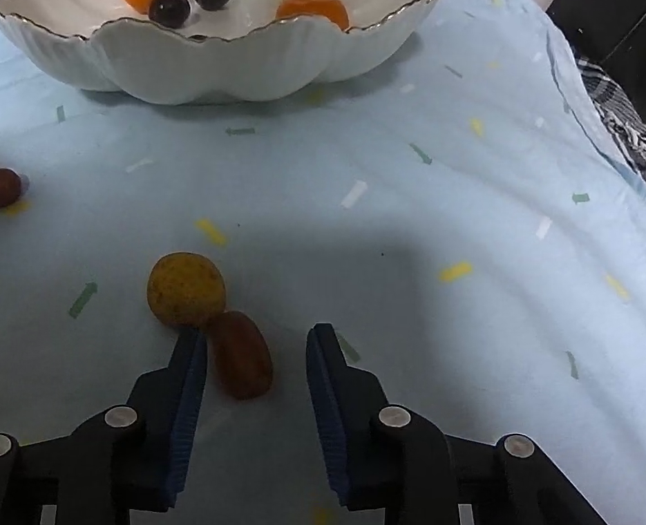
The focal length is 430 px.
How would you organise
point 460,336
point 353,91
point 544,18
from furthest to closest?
point 544,18, point 353,91, point 460,336

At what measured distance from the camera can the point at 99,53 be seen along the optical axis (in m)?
0.137

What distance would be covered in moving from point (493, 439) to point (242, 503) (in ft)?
0.276

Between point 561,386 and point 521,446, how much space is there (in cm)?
9.0

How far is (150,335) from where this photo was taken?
0.133 m

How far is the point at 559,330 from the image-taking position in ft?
0.518

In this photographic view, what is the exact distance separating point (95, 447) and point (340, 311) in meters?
0.099

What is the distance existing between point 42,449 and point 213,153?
0.490ft

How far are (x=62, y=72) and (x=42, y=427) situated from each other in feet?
0.522

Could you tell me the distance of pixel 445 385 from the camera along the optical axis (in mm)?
139

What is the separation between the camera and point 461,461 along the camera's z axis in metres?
0.075

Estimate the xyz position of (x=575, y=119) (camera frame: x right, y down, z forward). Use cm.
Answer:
(19.3, -9.9, 26.5)

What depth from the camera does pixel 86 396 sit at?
0.117 meters

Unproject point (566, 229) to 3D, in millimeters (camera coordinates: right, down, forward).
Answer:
(126, -13, 192)

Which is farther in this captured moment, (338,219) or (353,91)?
(353,91)

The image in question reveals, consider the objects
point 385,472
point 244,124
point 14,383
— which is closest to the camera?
point 385,472

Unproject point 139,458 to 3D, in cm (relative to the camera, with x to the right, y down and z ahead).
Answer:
(-3.2, 3.8, 6.8)

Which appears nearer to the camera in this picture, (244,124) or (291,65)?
(291,65)

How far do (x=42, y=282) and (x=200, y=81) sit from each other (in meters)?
0.104

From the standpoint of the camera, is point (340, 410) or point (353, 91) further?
point (353, 91)

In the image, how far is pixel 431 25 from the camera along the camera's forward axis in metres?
0.300

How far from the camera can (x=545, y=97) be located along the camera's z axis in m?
0.273

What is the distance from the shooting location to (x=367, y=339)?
145 mm
